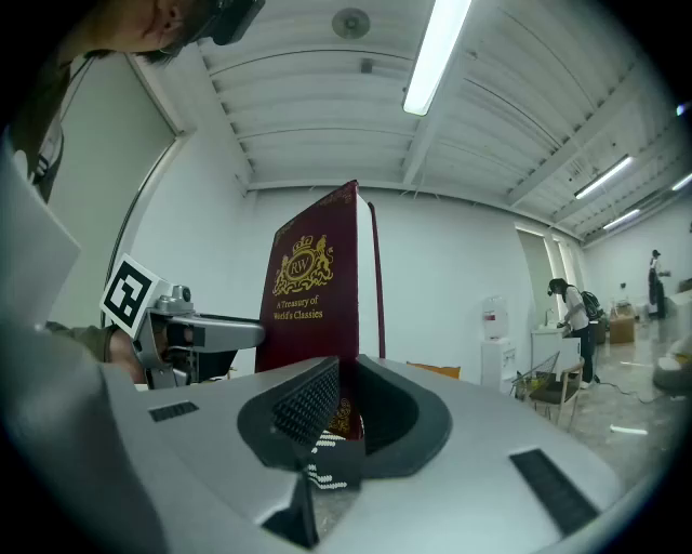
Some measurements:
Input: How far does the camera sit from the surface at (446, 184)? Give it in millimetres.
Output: 1744 mm.
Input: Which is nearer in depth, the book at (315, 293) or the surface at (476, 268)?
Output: The book at (315, 293).
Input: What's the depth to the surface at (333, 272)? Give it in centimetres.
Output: 12.9 cm.
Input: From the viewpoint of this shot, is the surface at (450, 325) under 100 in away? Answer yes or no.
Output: Yes.
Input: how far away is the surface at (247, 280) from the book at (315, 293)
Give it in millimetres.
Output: 1713 mm.
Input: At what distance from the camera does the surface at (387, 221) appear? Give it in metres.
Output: 1.760 m.
